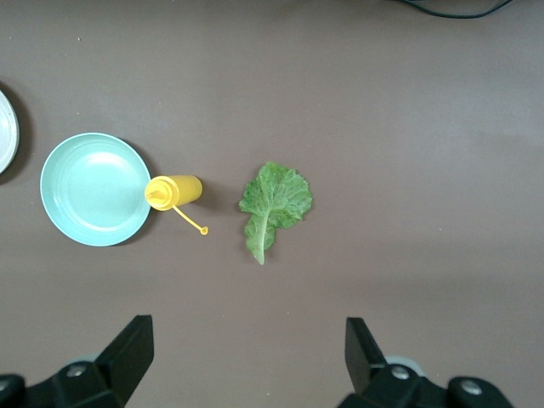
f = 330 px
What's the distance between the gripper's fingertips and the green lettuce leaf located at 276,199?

41.3 centimeters

